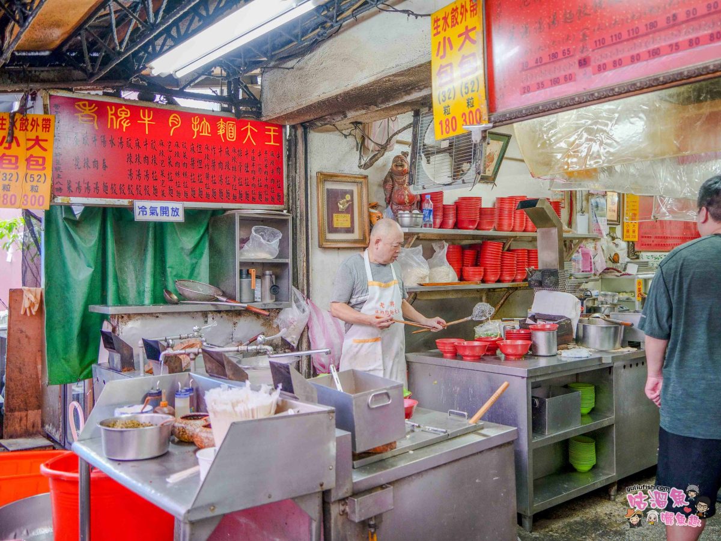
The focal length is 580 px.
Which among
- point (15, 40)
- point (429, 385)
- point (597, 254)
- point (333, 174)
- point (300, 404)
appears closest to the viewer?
point (300, 404)

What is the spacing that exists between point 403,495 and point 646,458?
121 inches

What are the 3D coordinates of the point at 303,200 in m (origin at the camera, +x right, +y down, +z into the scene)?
(-0.51, -0.62, 5.24)

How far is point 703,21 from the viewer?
221 cm

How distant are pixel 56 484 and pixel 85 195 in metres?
2.33

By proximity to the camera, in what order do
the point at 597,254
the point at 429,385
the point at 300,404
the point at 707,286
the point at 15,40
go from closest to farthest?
the point at 300,404 < the point at 707,286 < the point at 15,40 < the point at 429,385 < the point at 597,254

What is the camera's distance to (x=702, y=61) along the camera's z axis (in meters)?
2.22

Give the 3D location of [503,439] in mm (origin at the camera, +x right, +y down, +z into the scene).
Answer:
(664, 785, 2719)

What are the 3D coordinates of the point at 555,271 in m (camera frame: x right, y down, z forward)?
(1.64, 0.01, 4.90)

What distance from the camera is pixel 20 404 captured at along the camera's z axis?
5.20 metres

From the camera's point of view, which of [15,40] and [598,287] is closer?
[15,40]

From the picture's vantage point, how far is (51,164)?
4.23 meters

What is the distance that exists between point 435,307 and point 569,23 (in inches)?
142

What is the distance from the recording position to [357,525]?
7.13 feet

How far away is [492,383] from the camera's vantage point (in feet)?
13.1

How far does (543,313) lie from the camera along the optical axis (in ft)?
15.6

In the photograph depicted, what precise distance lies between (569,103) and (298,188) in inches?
118

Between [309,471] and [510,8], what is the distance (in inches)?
94.7

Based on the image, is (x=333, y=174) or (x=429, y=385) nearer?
(x=429, y=385)

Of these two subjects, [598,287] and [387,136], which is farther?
[598,287]

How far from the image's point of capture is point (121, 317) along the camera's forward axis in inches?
181

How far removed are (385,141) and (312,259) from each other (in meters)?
1.33

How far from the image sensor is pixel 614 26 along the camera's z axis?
98.1 inches
